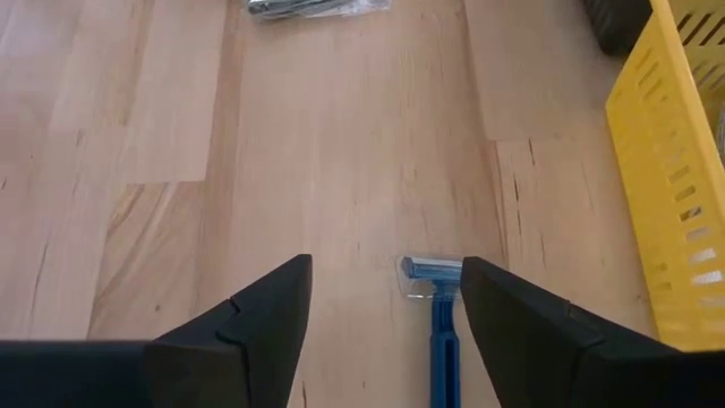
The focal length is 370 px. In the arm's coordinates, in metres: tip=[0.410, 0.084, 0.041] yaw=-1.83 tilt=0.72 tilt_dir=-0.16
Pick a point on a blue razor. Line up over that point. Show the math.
Blue razor: pixel (436, 312)
Spot straight below the gripper: (394, 291)
Error right in the image ≈ 0.017 m
Error up in the image ≈ -0.009 m
Image right, in the arm's axes = (cos(yaw), sin(yaw)) = (cos(-1.83), sin(-1.83)) = (-0.256, -0.967)
Image up, in the arm's axes = (-sin(yaw), cos(yaw)) = (0.967, -0.256)
Move = error right × image right + error up × image up = 0.017 × (-0.256, -0.967) + (-0.009) × (0.967, -0.256) = (-0.013, -0.014) m
Target = tip + move = (0.410, 0.084) + (-0.013, -0.014) = (0.397, 0.070) m
Distance to move = √((-0.013)² + (-0.014)²) = 0.019 m
Lined up before the move (within 0.02 m)? 0.019 < 0.02, so yes
